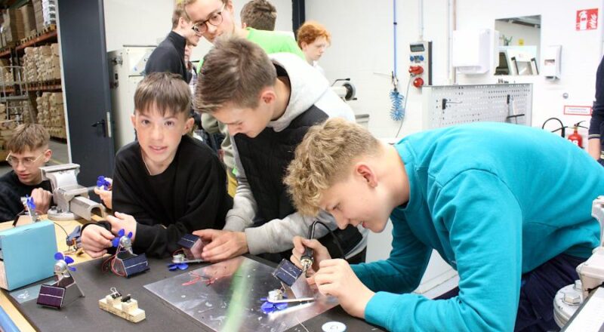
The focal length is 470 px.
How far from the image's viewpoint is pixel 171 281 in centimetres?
112

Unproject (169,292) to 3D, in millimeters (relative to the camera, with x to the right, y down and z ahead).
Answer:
(-294, 281, 1051)

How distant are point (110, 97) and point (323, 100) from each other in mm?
2982

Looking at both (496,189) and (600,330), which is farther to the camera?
(496,189)

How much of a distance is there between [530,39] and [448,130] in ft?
9.94

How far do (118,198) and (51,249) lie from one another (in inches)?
12.0

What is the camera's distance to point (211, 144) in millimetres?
2977

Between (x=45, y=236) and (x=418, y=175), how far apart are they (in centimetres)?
90

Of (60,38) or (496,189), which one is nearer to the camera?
(496,189)

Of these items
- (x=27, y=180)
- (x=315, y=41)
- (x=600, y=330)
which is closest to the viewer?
(x=600, y=330)

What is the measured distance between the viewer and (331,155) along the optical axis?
95cm

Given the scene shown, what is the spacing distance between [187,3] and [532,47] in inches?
107

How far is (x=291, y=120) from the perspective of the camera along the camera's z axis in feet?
4.35

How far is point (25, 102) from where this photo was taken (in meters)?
4.76

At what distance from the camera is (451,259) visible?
3.51 feet

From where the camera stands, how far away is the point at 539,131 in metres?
1.03

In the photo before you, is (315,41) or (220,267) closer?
(220,267)

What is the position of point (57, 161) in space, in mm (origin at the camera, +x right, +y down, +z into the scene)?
(-2286, -46, 4426)

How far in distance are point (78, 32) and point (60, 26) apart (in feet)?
0.64

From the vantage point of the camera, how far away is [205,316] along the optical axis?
0.93 meters

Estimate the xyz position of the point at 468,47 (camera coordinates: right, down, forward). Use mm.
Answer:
(1269, -906, 3604)

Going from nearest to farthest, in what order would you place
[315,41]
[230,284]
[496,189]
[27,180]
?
[496,189], [230,284], [27,180], [315,41]

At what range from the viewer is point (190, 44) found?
7.88 ft
